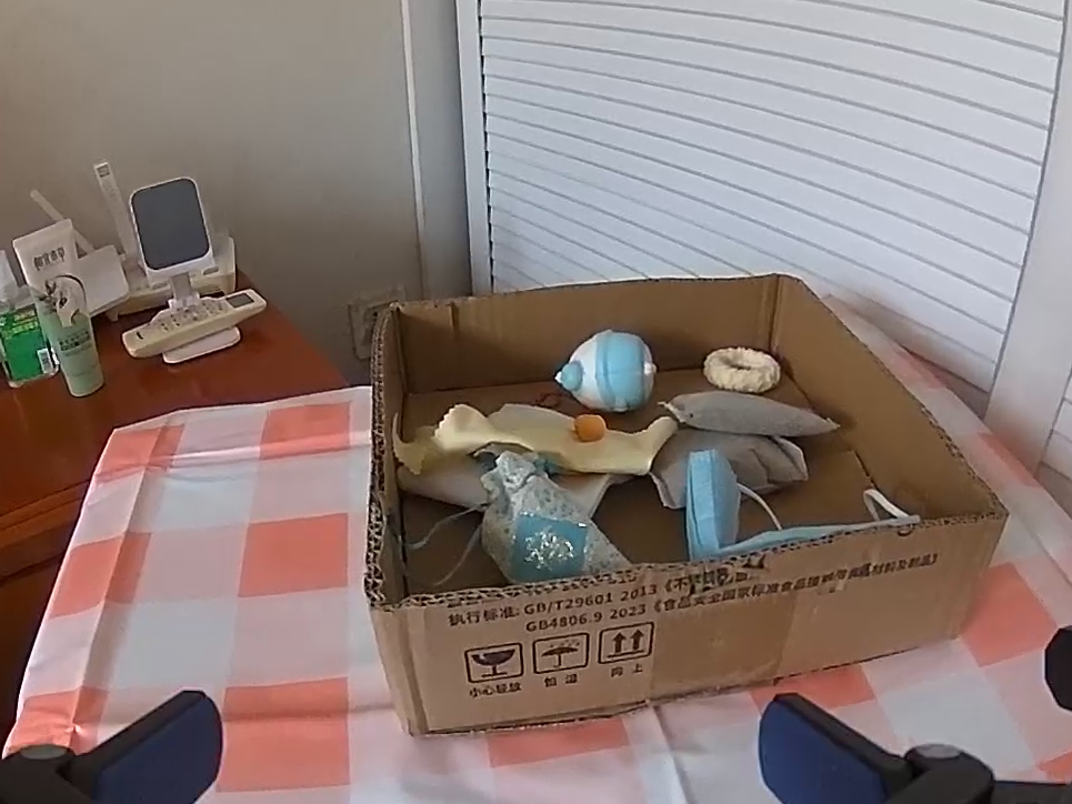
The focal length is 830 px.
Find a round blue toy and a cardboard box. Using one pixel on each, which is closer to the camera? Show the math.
Round blue toy: pixel (604, 367), depth: about 43.3 cm
Cardboard box: pixel (677, 636), depth: about 29.0 cm
Comparison: 29.0 < 43.3
Closer: cardboard box
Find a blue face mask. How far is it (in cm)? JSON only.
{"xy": [710, 514], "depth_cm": 31.7}
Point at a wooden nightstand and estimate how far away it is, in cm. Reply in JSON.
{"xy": [33, 448], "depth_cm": 59.3}
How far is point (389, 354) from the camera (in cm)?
42.2
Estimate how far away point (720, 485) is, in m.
0.339
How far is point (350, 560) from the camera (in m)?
0.397
